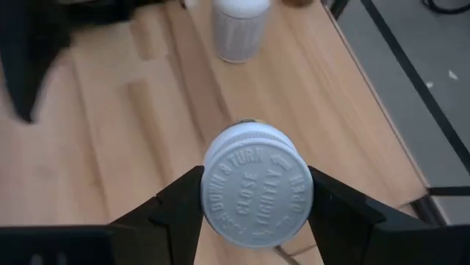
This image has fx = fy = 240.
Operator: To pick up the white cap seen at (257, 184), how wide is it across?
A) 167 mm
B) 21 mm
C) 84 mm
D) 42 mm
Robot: D)
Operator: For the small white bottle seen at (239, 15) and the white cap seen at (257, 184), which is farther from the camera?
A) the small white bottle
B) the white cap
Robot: A)
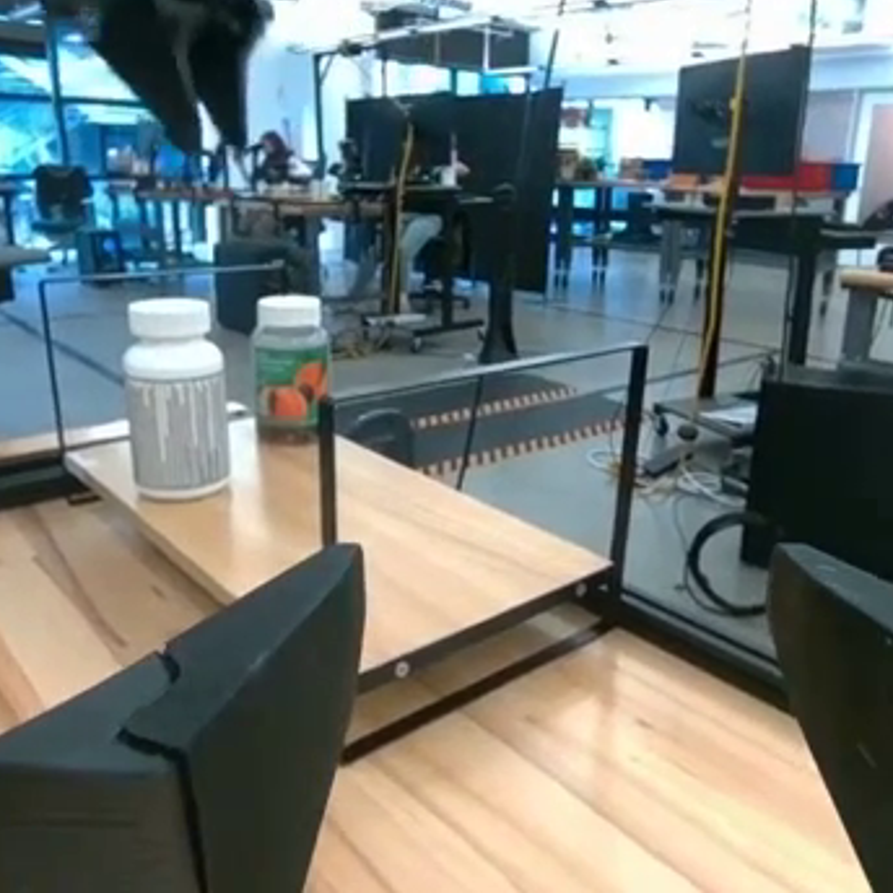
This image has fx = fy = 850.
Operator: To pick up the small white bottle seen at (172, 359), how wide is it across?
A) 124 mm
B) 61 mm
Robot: B)
